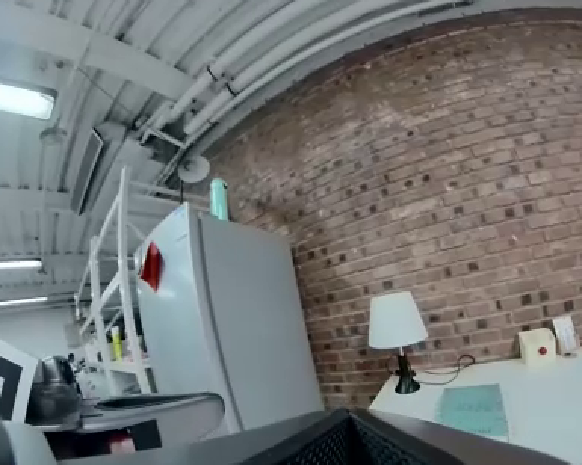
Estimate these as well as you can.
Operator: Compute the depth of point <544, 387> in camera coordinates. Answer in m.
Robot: Close to 0.256 m.
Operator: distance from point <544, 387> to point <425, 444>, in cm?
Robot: I'd say 70.7 cm.
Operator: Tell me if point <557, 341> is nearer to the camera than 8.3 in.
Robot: no
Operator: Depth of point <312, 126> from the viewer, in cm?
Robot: Roughly 122.9 cm.
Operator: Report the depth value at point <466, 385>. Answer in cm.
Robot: Somewhere near 44.6 cm.
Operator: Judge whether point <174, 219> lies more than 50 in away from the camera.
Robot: no
